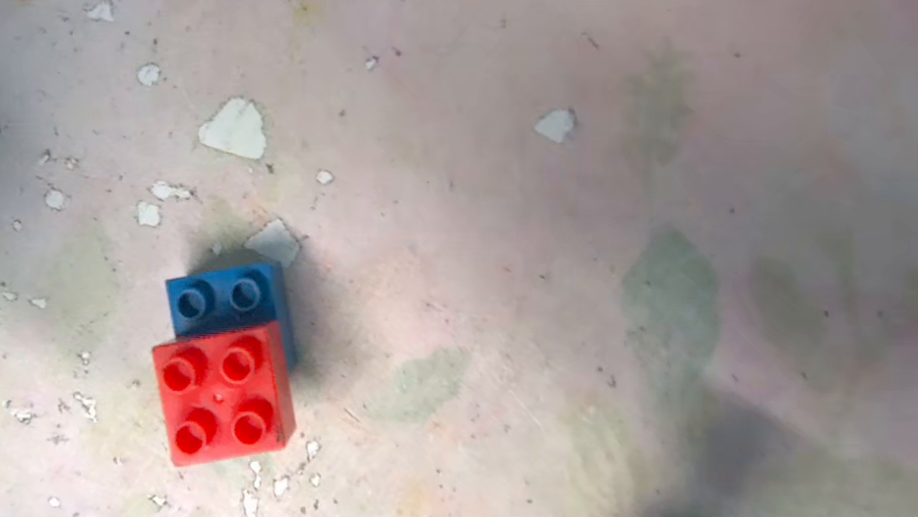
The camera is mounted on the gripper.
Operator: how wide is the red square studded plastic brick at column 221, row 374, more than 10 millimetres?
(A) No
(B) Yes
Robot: B
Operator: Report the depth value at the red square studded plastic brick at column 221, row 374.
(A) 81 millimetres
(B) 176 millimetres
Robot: B
